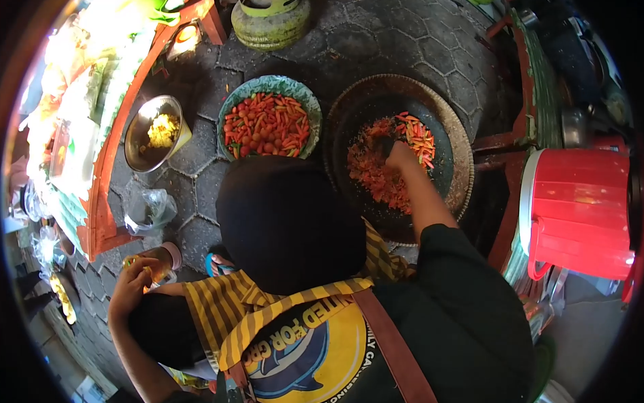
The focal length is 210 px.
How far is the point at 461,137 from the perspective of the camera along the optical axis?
650 millimetres

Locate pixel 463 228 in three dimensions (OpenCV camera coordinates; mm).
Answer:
(657, 123, 803)

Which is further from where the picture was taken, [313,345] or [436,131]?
[436,131]

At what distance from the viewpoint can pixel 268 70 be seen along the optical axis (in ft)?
1.96

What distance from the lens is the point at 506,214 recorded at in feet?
1.45

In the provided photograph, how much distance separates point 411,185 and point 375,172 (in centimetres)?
19.6

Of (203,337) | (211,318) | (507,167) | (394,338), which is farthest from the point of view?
(507,167)

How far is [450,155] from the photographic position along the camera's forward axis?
0.58 m

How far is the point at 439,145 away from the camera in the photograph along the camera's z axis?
0.59 m

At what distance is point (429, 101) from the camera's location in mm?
651

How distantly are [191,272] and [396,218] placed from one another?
72.6 centimetres

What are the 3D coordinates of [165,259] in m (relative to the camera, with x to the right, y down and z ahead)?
(-0.483, 0.176, 0.491)

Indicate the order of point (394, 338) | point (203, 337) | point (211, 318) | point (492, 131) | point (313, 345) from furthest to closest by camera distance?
point (492, 131)
point (211, 318)
point (203, 337)
point (313, 345)
point (394, 338)

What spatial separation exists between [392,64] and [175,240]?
1.02 m

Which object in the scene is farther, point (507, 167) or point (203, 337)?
point (507, 167)

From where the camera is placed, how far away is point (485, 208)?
0.74m

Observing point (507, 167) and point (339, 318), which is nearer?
point (339, 318)

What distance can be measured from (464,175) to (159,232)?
1.16m

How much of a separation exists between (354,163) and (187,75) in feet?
2.26

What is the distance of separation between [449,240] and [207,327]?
425 mm

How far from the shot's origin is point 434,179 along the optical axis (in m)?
0.62

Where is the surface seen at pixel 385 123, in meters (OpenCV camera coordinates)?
(0.191, -0.236, 0.584)

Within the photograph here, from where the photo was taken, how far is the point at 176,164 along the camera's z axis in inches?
22.89
